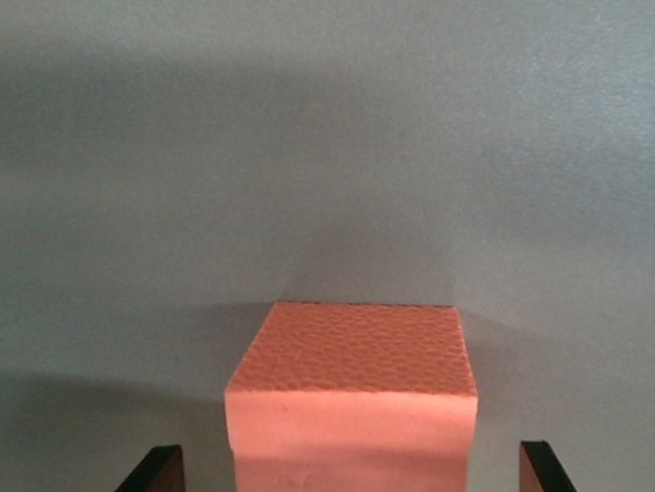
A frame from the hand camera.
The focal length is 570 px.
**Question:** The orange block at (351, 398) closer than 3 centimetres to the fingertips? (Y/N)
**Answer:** N

